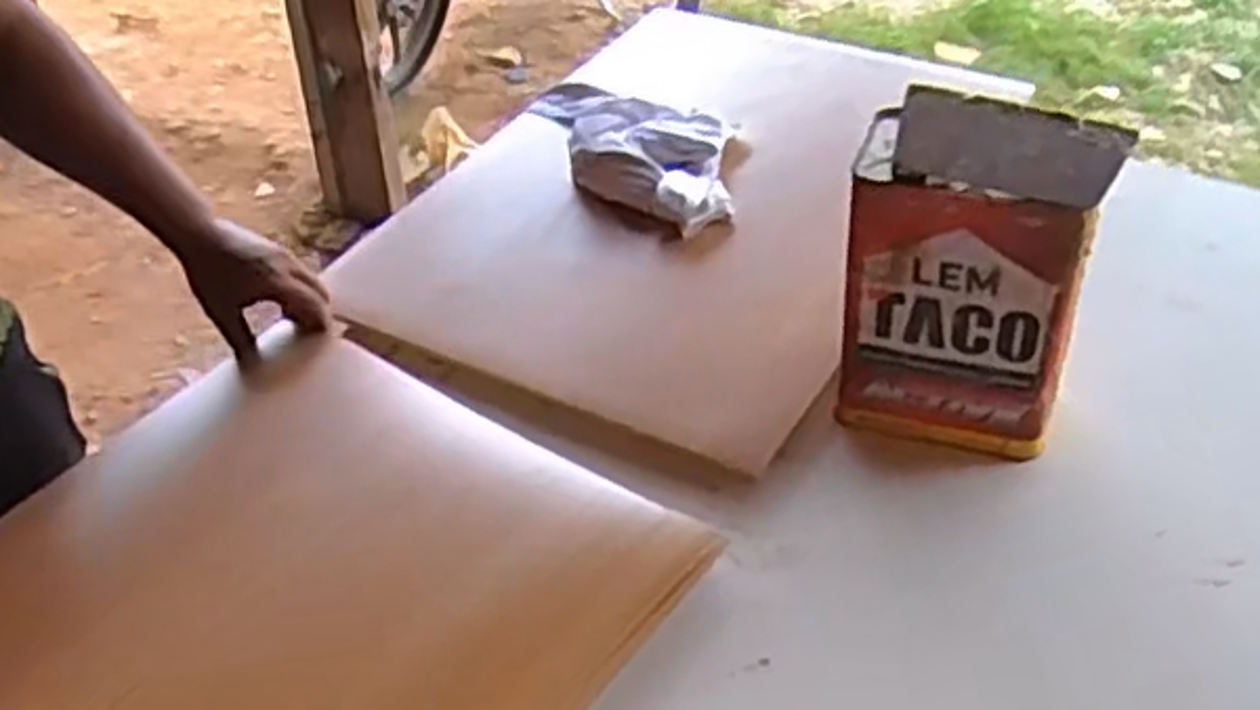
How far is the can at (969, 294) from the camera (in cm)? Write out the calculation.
Opposite edges: (1007, 102), (934, 443)
Physical size ≈ 26.1 cm
Size in pixels = √((1007 - 934)² + (443 - 102)²) = 349 px
Focal length ≈ 1260 px
Depth = focal length × physical size / size in pixels = 1260 × 26.1 / 349 = 94.2 cm
